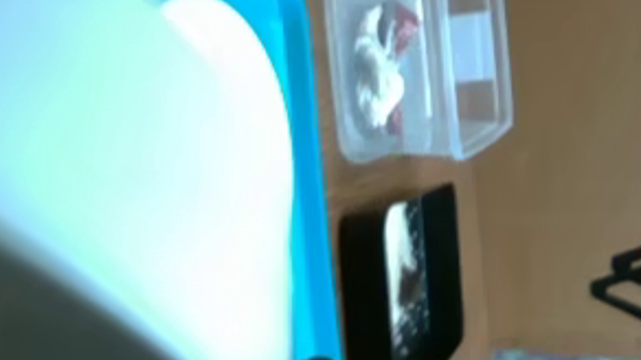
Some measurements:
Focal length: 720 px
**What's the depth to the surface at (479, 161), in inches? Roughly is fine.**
46

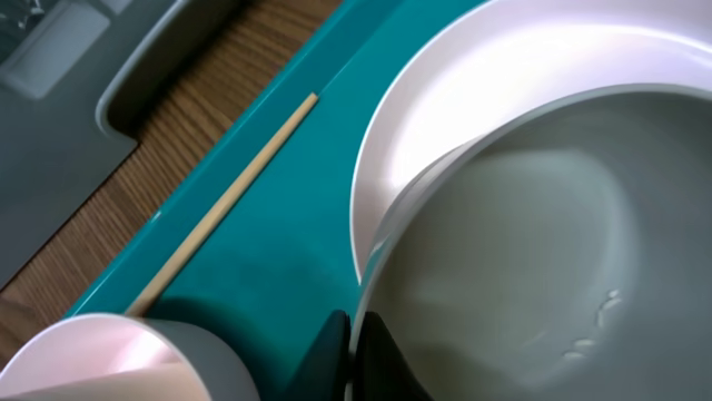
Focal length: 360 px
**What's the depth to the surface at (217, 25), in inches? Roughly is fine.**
8

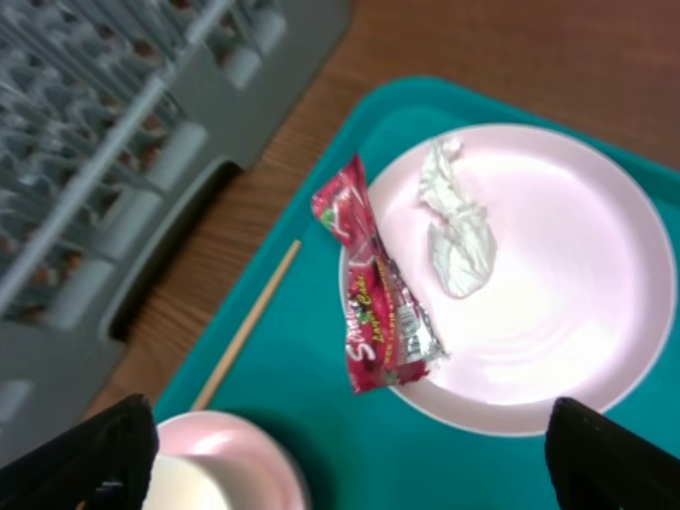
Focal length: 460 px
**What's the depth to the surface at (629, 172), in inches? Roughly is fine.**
11

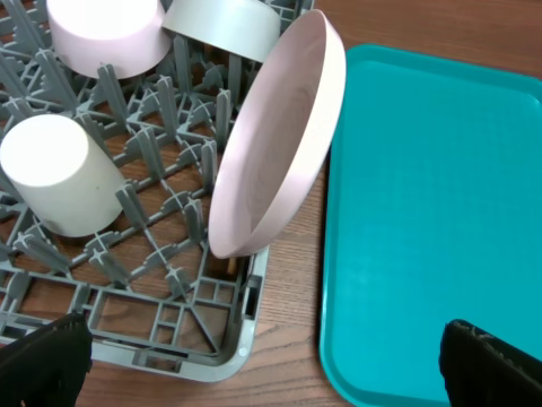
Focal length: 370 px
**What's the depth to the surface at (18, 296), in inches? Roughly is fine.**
12

